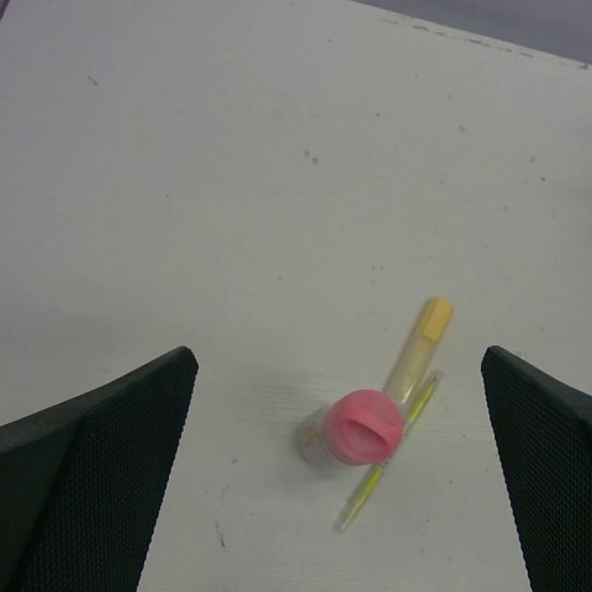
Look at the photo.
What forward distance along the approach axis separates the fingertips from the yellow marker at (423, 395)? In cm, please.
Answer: 13
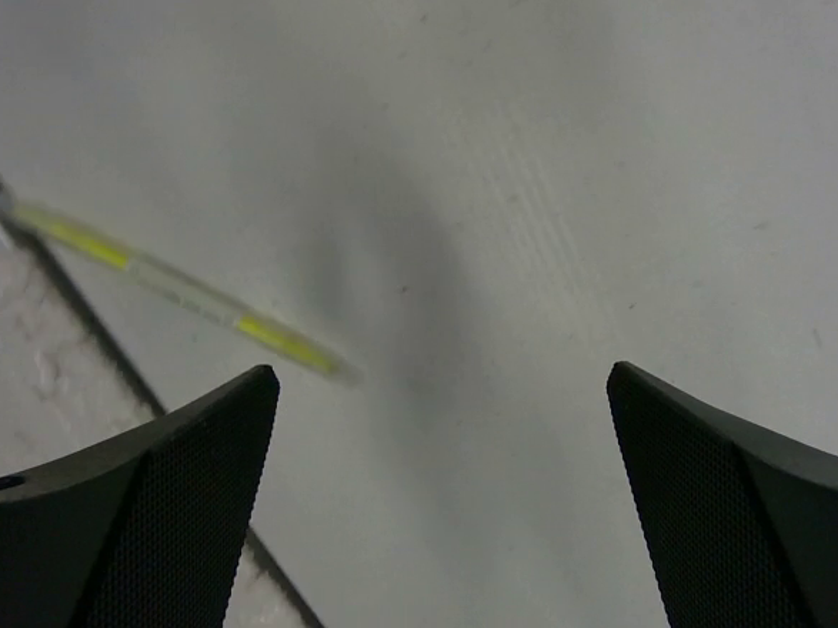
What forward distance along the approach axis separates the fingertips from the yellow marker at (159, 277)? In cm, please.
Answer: 7
